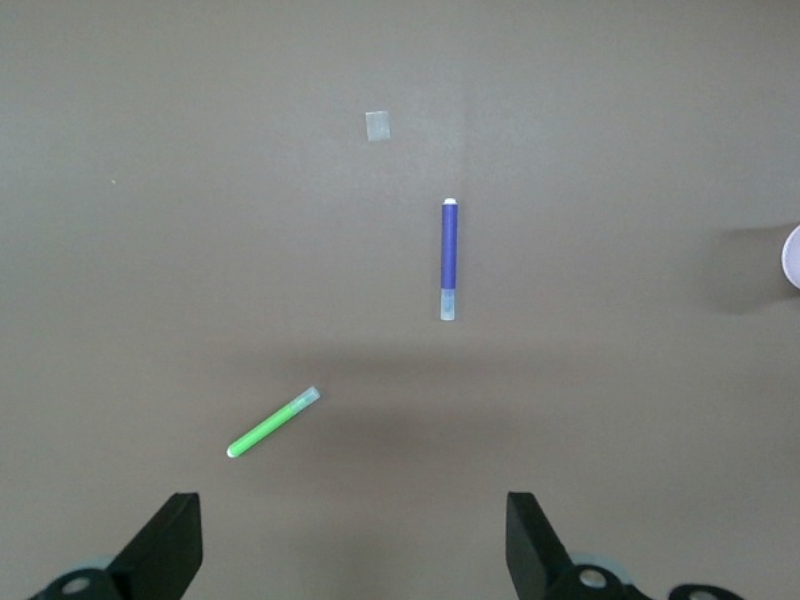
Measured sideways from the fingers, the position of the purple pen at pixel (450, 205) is 0.078 metres to the right.
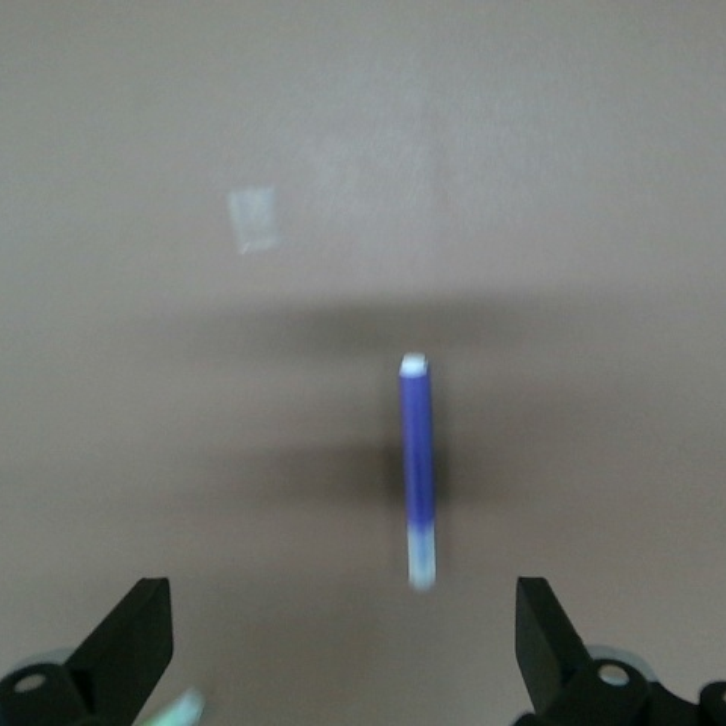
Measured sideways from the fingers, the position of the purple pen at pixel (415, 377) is 0.028 metres to the right.
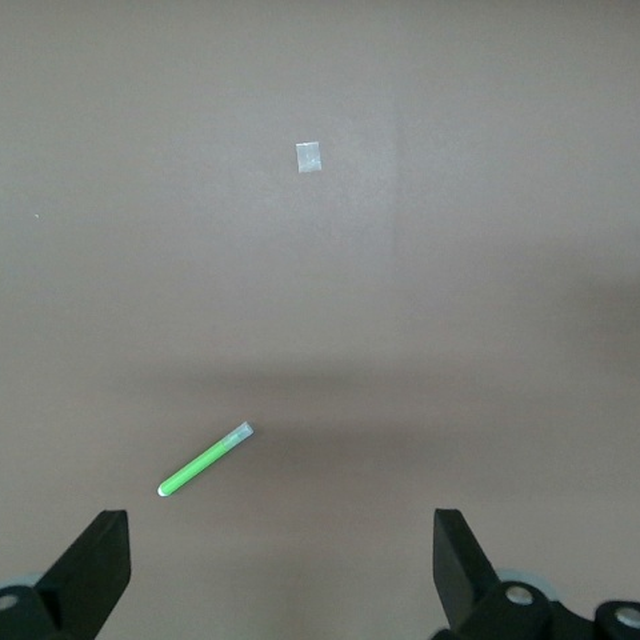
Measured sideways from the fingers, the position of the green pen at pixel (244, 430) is 0.070 metres to the left.
